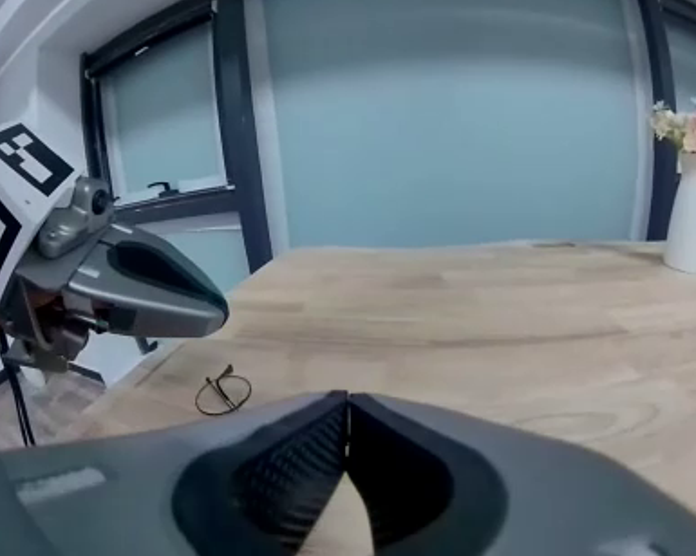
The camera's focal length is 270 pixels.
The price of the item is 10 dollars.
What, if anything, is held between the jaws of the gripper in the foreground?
The gripper is not holding anything.
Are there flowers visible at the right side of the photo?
Yes, there are flowers at the right side of the photo.
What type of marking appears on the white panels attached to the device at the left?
Black-and-white square marker patterns
From the camera, how far is the pale wooden table seen at column 575, row 331 (millimetres)?
278
Taking depth into account, what's the distance between the surface at column 282, row 60 and the pale wooden table seen at column 575, row 331 (millimetres)?
1201
does the surface at column 282, row 60 sit further than 500 millimetres away from the lens
Reply YES or NO.
YES.
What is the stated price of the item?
The stated price of the item is 10 dollars.
